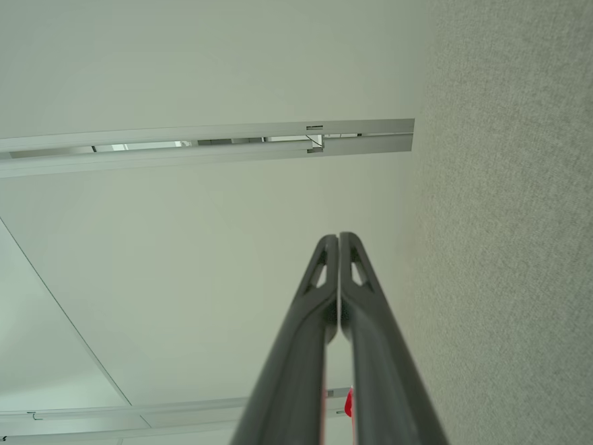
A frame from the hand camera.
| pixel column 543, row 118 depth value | 6.5 inches |
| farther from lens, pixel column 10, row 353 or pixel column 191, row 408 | pixel column 191, row 408 |
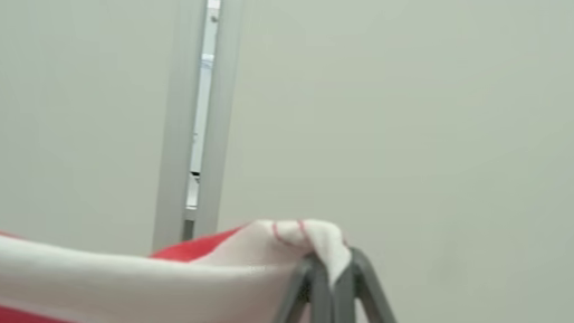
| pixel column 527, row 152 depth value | 27.9 inches |
